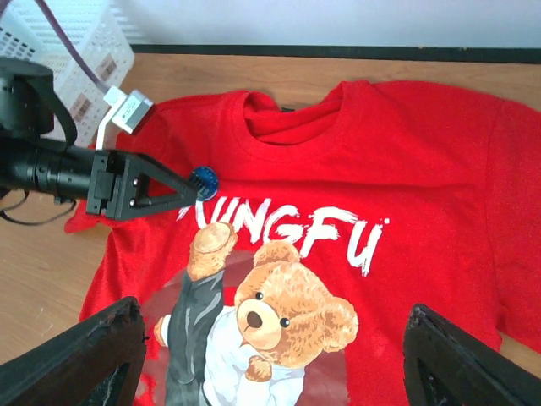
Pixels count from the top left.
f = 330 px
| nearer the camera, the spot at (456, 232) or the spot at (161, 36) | the spot at (456, 232) |
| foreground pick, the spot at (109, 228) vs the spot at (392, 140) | the spot at (392, 140) |
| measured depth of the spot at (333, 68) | 411 millimeters |
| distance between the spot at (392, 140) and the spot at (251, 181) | 162 millimeters |
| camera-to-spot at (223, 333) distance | 346 millimeters |
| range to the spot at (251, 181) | 393 millimeters |
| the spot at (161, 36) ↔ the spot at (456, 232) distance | 520 millimeters |
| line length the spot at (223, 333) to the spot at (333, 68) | 336 millimeters |
